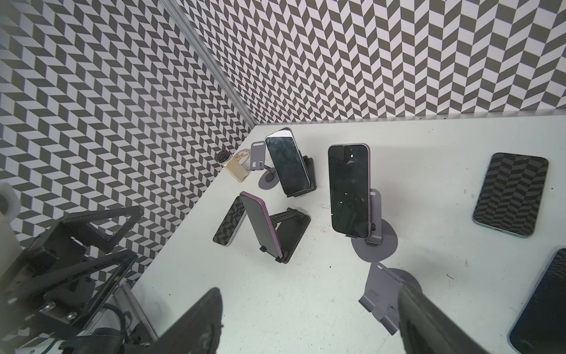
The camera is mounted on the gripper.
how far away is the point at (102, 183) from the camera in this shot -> 55.6 centimeters
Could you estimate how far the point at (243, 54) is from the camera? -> 63.8 centimeters
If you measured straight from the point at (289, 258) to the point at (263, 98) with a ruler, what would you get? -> 57.2 centimeters
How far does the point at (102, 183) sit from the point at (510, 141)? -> 97.7 centimeters
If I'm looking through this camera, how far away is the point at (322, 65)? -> 54.1 centimeters
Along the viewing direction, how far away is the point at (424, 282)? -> 31.2 centimeters
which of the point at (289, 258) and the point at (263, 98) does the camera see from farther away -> the point at (263, 98)
